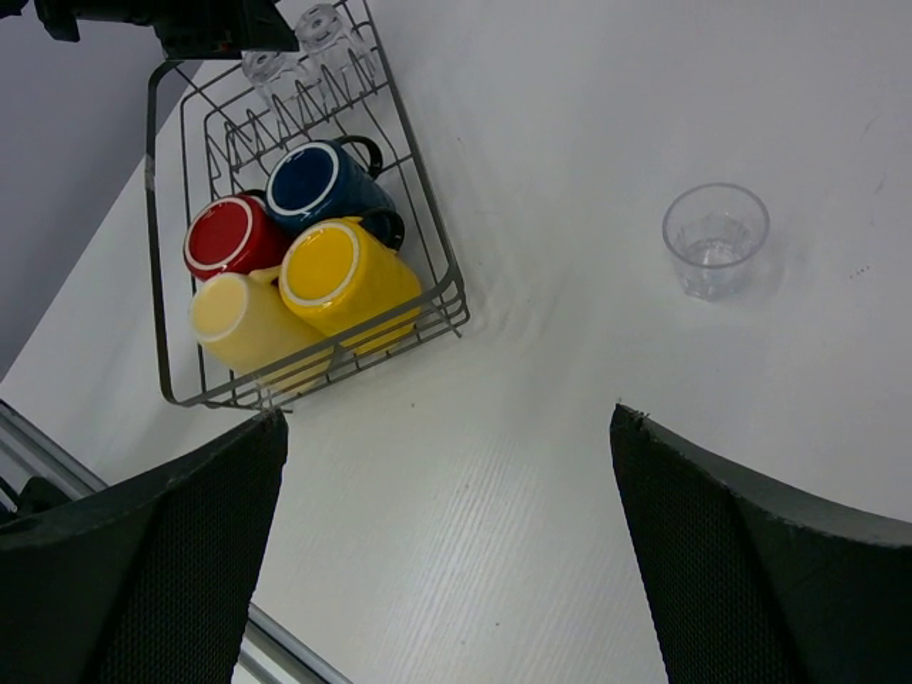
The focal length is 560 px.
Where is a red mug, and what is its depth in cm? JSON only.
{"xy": [232, 238], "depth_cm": 45.9}
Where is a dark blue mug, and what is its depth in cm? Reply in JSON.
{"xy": [318, 184], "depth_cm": 44.9}
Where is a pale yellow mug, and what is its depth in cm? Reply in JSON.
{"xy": [242, 321], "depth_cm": 40.3}
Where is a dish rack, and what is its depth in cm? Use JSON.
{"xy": [232, 136], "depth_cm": 66.8}
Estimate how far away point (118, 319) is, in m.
0.65
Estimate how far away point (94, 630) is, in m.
0.07
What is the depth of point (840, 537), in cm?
6.5
